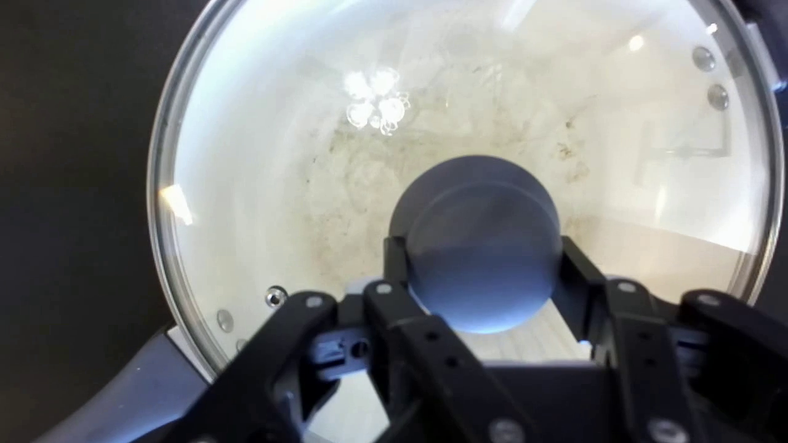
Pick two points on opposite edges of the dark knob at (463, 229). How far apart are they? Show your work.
Real size ≈ 6.3 cm
Opposite edges: (408, 187), (550, 297)
Size in the image = √((550 − 408)² + (297 − 187)²) = 180 px
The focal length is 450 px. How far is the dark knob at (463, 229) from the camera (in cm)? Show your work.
Depth = focal length × real size / size in the image = 450 × 6.3 / 180 = 15.8 cm
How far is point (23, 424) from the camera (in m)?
0.316
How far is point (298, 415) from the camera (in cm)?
9.9
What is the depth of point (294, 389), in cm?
9.5
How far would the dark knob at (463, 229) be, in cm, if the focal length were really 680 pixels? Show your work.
Depth = focal length × real size / size in the image = 680 × 6.3 / 180 = 23.8 cm
